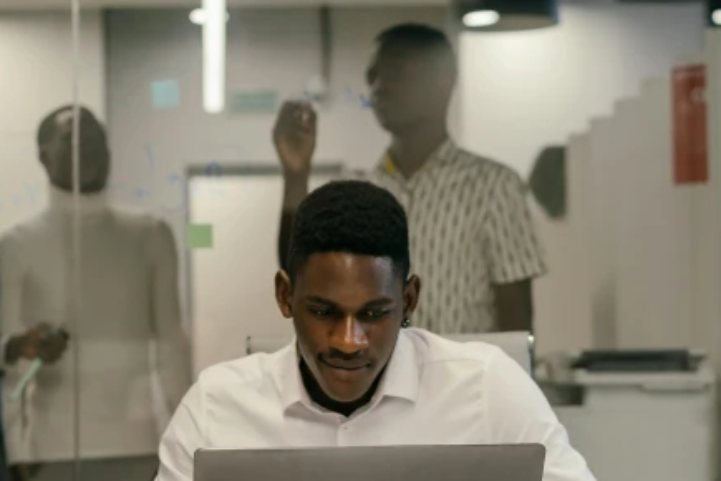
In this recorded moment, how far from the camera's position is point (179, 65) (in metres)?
4.03

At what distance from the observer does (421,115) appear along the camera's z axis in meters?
4.09

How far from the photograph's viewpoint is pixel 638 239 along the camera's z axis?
4.09 metres

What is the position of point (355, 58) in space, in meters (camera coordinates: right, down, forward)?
(-0.01, -0.50, 4.07)

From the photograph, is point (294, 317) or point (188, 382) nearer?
point (294, 317)

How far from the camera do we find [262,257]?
4.02 metres

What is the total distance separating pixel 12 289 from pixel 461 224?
49.5 inches

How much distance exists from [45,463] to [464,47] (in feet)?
5.38

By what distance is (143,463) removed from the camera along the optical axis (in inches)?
157

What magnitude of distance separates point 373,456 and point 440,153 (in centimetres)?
233

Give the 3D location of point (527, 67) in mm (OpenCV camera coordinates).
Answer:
(464, -482, 4106)

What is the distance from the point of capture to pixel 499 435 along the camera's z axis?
7.99ft

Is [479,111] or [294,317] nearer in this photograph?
[294,317]

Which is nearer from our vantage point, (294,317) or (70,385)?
(294,317)

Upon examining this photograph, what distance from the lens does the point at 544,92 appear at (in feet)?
13.4

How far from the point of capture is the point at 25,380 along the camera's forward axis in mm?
3977

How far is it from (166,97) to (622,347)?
4.71 feet

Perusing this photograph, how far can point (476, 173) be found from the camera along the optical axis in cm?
406

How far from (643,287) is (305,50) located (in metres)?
1.14

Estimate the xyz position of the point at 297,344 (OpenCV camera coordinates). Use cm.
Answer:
(-10, 17, 243)

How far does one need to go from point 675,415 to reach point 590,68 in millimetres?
984
